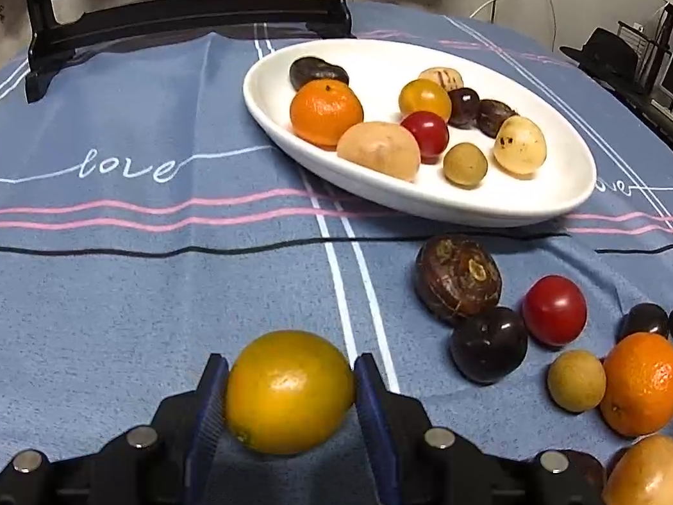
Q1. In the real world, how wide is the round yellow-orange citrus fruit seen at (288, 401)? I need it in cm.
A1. around 3.6cm

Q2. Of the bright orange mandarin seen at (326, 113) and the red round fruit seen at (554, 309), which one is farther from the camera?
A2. the bright orange mandarin

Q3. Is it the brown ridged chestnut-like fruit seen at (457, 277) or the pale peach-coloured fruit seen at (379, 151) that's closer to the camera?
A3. the brown ridged chestnut-like fruit

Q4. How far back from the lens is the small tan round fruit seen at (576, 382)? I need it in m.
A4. around 0.120m

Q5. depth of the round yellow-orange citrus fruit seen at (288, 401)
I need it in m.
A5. around 0.100m

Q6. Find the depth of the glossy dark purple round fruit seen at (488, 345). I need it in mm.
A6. around 132mm

